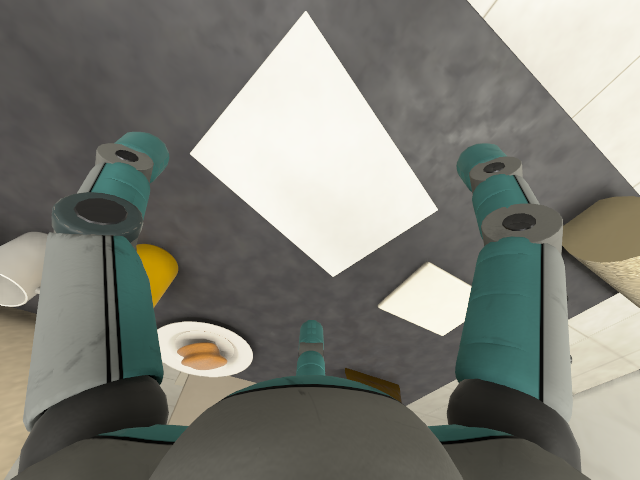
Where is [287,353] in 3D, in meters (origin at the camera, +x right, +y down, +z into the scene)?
(-0.092, 0.321, 0.673)

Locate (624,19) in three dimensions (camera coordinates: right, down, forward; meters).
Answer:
(1.080, -0.782, 0.846)

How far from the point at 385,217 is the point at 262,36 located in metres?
0.309

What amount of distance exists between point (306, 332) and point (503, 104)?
39.6cm

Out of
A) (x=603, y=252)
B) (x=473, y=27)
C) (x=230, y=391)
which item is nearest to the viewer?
(x=473, y=27)

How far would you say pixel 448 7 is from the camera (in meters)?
0.273

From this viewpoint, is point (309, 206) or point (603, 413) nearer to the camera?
point (309, 206)

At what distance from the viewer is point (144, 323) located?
0.063 metres

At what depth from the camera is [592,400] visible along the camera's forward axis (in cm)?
243.0

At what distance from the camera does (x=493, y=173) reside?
10.7 cm

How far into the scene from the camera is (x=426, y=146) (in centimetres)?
36.0

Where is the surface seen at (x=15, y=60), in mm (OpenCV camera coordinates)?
(-376, -222, 294)

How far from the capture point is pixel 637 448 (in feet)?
6.889

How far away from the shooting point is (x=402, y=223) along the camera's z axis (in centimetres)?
43.3

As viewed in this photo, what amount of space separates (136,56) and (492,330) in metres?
0.435

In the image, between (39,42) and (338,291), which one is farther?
(338,291)

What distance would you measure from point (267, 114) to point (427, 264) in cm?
39.5

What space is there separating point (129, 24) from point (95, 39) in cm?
4.8

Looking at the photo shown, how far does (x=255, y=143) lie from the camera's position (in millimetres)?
351

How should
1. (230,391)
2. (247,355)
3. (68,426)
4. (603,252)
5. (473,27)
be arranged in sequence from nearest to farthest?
(68,426), (473,27), (603,252), (247,355), (230,391)

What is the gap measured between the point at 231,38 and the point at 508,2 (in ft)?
3.553

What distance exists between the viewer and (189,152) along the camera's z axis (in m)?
0.360

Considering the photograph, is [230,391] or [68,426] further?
[230,391]
